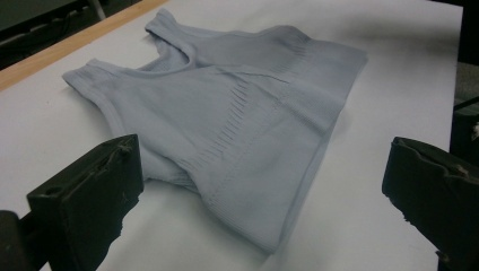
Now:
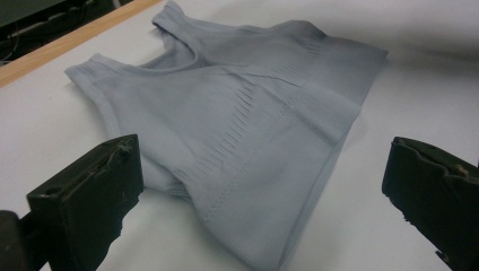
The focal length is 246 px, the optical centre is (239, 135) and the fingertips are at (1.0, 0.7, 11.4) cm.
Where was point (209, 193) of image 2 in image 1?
[212, 180]
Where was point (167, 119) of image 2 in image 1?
[168, 115]
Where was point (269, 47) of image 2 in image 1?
[258, 50]
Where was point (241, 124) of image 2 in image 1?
[237, 118]
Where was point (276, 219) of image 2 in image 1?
[275, 201]
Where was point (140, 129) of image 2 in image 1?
[143, 125]
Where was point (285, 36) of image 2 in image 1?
[272, 40]
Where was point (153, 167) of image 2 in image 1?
[157, 159]
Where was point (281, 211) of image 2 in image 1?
[279, 194]
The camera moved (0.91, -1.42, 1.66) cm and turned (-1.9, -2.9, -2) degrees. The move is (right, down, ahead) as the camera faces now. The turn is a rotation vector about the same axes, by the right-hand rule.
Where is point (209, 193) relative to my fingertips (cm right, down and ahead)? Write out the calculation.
Same point in image 1: (212, 180)
Lens distortion: small
With the camera's turn undone = (212, 180) rotated by (1.9, 2.9, 2) degrees = (223, 171)
Disparity in y = 171 - 193 = -22 px
Pixels from centre = 171 - 135 = 36 px
Depth = (focal length × move down - pixels from centre × move ahead) / disparity = (246 × (-1.42) - 36 × 1.66) / (-22) = (-349.32 - 59.76) / (-22) = -409.08 / (-22) = 18.6 cm
Right of the camera = (x - centre x) × depth / focal length = (209 - 239) × 18.6 / 246 = -2.3 cm
Down from the camera = (y - centre y) × depth / focal length = (193 - 135) × 18.6 / 246 = 4.4 cm
Offset = (right, down, depth) - fingertips = (-2.3, 4.4, 18.6) - (1.0, 0.7, 11.4) = (-3.3, 3.7, 7.2) cm
Is that point where the fingertips would close? no
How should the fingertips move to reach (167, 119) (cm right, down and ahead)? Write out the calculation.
Same point in image 1: (168, 115)
Lens distortion: small
With the camera's turn undone = (168, 115) rotated by (1.9, 2.9, 2) degrees = (182, 105)
Disparity in x = 182 - 167 = 15 px
Pixels from centre = 182 - 239 = -57 px
Depth = (focal length × move right - pixels from centre × move ahead) / disparity = (246 × 0.91 - (-57) × 1.66) / 15 = (223.86 - (-94.62)) / 15 = 318.48 / 15 = 21.2 cm
Right of the camera = (x - centre x) × depth / focal length = (167 - 239) × 21.2 / 246 = -6.2 cm
Down from the camera = (y - centre y) × depth / focal length = (119 - 135) × 21.2 / 246 = -1.4 cm
Offset = (right, down, depth) - fingertips = (-6.2, -1.4, 21.2) - (1.0, 0.7, 11.4) = (-7.2, -2.1, 9.8) cm
Is that point where the fingertips would close? no
